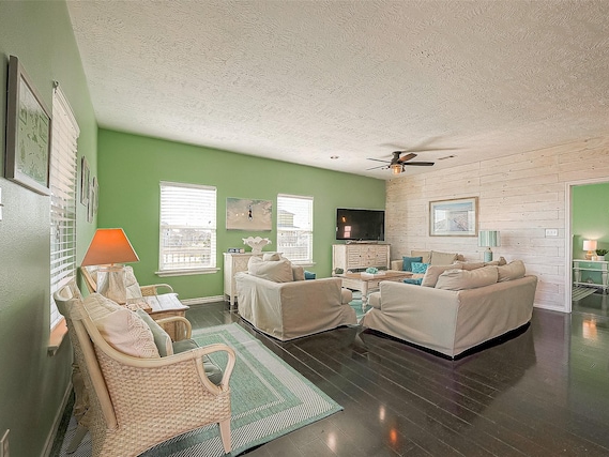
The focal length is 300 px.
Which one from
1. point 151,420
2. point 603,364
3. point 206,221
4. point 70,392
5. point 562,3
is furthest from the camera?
point 206,221

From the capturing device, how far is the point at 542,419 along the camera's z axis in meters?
2.06

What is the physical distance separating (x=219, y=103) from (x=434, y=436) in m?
3.76

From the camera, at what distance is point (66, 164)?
2458 millimetres

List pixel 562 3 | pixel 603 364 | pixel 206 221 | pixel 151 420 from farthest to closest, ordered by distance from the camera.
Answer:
pixel 206 221, pixel 603 364, pixel 562 3, pixel 151 420

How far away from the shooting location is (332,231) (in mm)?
7234

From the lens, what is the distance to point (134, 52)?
265 cm

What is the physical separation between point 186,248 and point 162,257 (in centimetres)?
42

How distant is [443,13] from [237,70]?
70.2 inches

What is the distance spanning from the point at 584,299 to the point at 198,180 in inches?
309

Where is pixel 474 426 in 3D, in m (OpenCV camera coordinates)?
(1.15, 1.34, 2.00)

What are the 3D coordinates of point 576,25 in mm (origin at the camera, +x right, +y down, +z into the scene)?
(1978, -1478, 2133)

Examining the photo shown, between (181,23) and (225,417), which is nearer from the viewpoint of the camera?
(225,417)

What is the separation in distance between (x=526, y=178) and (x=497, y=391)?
4.46 meters

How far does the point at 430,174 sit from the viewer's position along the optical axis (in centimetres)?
706

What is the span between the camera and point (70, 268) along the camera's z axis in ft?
8.78

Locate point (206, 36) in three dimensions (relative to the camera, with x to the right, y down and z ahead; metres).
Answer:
(-0.77, -1.51, 2.39)

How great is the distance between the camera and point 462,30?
7.33ft

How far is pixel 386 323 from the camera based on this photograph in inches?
144

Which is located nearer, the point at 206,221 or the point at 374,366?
the point at 374,366

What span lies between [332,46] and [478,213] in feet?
16.8

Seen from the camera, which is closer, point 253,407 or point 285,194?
point 253,407

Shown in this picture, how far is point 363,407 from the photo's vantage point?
2231 millimetres
